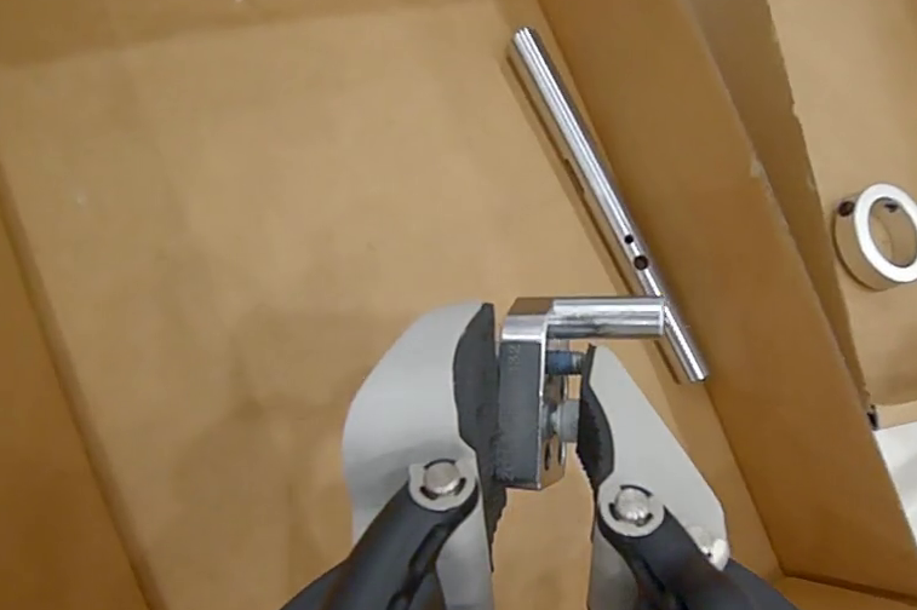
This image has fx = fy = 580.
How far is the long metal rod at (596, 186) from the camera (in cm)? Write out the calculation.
Real size ~ 15.2 cm
Edges: (516, 33), (698, 381)
Apparent size = sqrt((698 - 516)**2 + (381 - 33)**2) = 393 px
Distance = focal length * real size / apparent size = 580 * 15.2 / 393 = 22.4 cm
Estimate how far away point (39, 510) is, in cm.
12.6
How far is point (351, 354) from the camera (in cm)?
19.1
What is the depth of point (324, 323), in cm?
18.9
